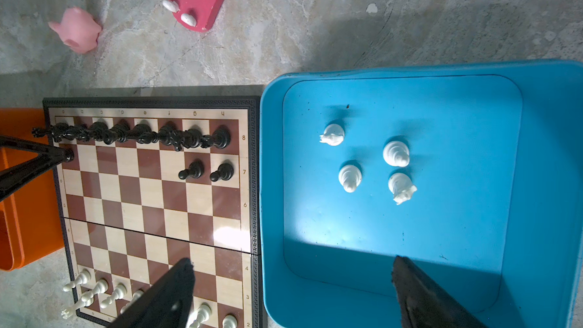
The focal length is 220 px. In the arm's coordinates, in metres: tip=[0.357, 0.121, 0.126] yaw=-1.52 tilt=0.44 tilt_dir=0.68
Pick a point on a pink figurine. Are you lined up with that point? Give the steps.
Pink figurine: pixel (78, 30)
Going straight down, the gripper lands at: (323, 188)
Error right in the image: about -0.257 m
Error up in the image: about 0.147 m
Image right, in the arm's axes = (cos(yaw), sin(yaw)) = (cos(-1.52), sin(-1.52)) = (0.051, -0.999)
Image up, in the arm's axes = (-sin(yaw), cos(yaw)) = (0.999, 0.051)
Move = error right * image right + error up * image up = -0.257 * (0.051, -0.999) + 0.147 * (0.999, 0.051) = (0.134, 0.264) m
New position = tip + move = (0.357, 0.121) + (0.134, 0.264) = (0.491, 0.385) m
Length of the move = sqrt(0.134^2 + 0.264^2) = 0.296 m
Lined up (within 0.02 m)? 0.296 >= 0.02, so no
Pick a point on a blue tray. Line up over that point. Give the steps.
Blue tray: pixel (495, 125)
Going straight down, the gripper lands at: (323, 188)
Error right in the image: about 0.128 m
Error up in the image: about 0.056 m
Image right, in the arm's axes = (cos(yaw), sin(yaw)) = (cos(-1.52), sin(-1.52)) = (0.051, -0.999)
Image up, in the arm's axes = (-sin(yaw), cos(yaw)) = (0.999, 0.051)
Move = error right * image right + error up * image up = 0.128 * (0.051, -0.999) + 0.056 * (0.999, 0.051) = (0.062, -0.125) m
New position = tip + move = (0.357, 0.121) + (0.062, -0.125) = (0.419, -0.004) m
Length of the move = sqrt(0.062^2 + (-0.125)^2) = 0.140 m
Already lined up (within 0.02 m)? 0.140 >= 0.02, so no
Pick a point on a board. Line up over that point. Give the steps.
Board: pixel (141, 218)
Going straight down, the gripper lands at: (323, 188)
Error right in the image: about -0.206 m
Error up in the image: about -0.047 m
Image right, in the arm's axes = (cos(yaw), sin(yaw)) = (cos(-1.52), sin(-1.52)) = (0.051, -0.999)
Image up, in the arm's axes = (-sin(yaw), cos(yaw)) = (0.999, 0.051)
Move = error right * image right + error up * image up = -0.206 * (0.051, -0.999) + (-0.047) * (0.999, 0.051) = (-0.057, 0.203) m
New position = tip + move = (0.357, 0.121) + (-0.057, 0.203) = (0.300, 0.324) m
Length of the move = sqrt((-0.057)^2 + 0.203^2) = 0.211 m
Already lined up (within 0.02 m)? 0.211 >= 0.02, so no
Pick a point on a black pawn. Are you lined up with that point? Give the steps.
Black pawn: pixel (195, 169)
Going straight down, the gripper lands at: (323, 188)
Error right in the image: about -0.120 m
Error up in the image: about 0.014 m
Image right, in the arm's axes = (cos(yaw), sin(yaw)) = (cos(-1.52), sin(-1.52)) = (0.051, -0.999)
Image up, in the arm's axes = (-sin(yaw), cos(yaw)) = (0.999, 0.051)
Move = error right * image right + error up * image up = -0.120 * (0.051, -0.999) + 0.014 * (0.999, 0.051) = (0.008, 0.121) m
New position = tip + move = (0.357, 0.121) + (0.008, 0.121) = (0.365, 0.242) m
Length of the move = sqrt(0.008^2 + 0.121^2) = 0.121 m
Lined up (within 0.02 m)? 0.121 >= 0.02, so no
